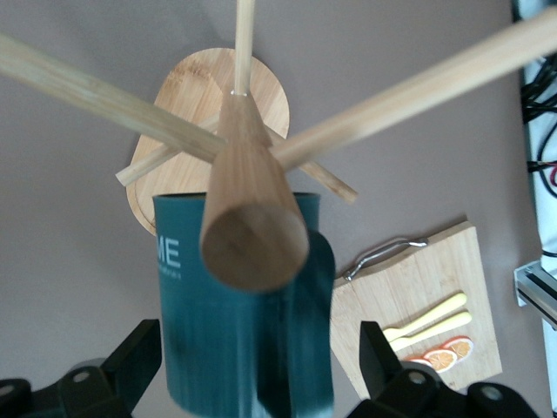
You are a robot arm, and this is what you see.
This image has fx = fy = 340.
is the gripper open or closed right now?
it's open

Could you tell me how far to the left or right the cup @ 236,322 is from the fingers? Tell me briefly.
Just about 0.005m to the left.

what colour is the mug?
dark teal

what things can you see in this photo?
there's a mug, a wooden rack with pegs, a round wooden board, a rectangular board with a metal handle and printed cutlery and fruit slices, some black cables and the gripper's fingers.

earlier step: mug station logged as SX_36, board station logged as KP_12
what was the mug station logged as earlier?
the mug station was logged as SX_36.

